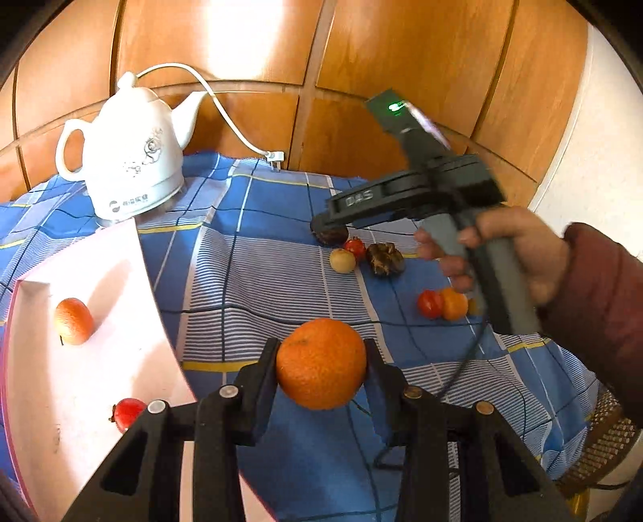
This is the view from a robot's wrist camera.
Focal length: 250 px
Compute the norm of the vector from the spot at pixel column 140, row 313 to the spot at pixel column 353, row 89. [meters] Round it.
0.46 m.
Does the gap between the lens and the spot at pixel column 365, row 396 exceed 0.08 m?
Yes.
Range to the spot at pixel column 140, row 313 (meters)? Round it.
0.17 m.
